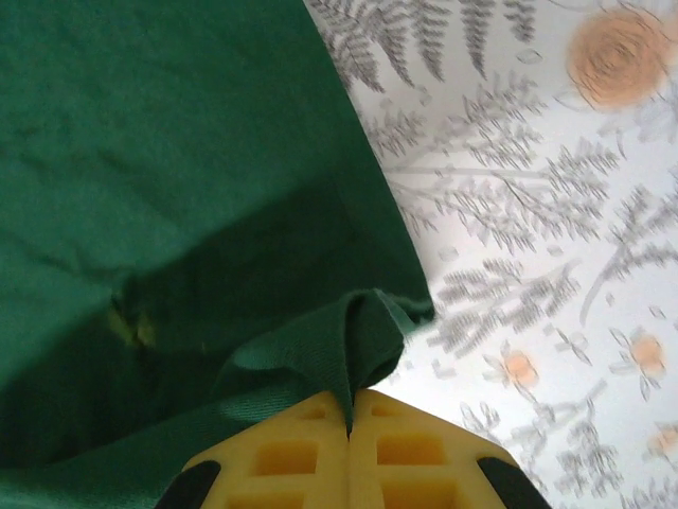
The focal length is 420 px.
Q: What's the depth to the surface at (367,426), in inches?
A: 2.9 inches.
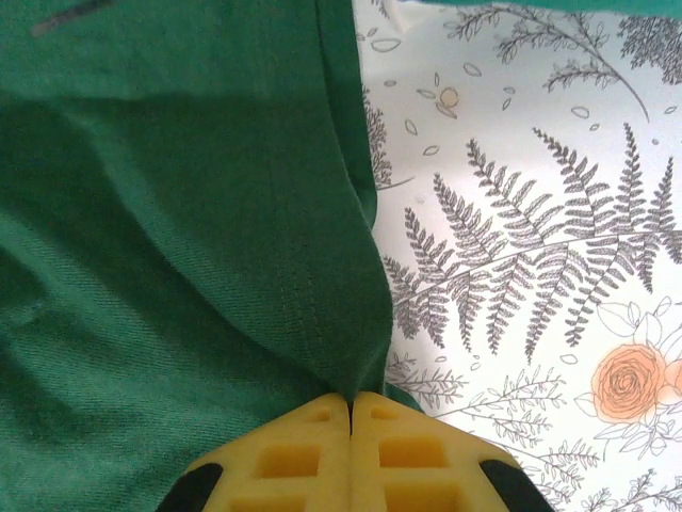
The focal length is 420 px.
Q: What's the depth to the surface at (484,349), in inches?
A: 7.2 inches.
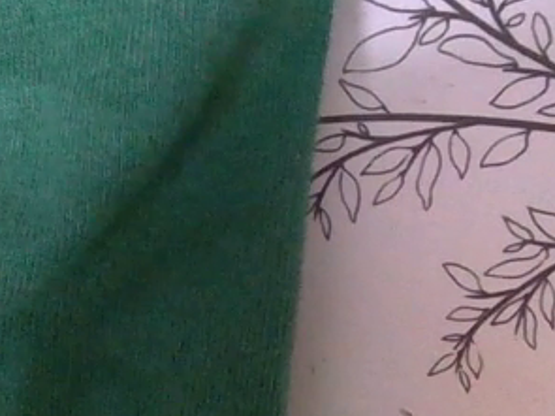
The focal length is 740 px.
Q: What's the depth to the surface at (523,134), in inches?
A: 3.3 inches.
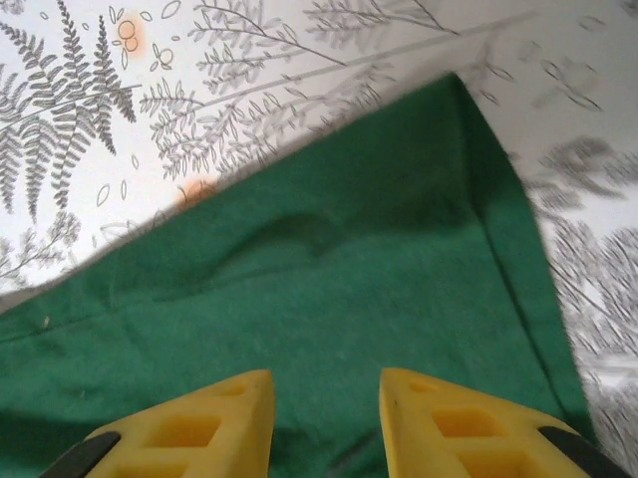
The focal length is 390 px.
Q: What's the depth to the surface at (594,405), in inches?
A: 5.3 inches.
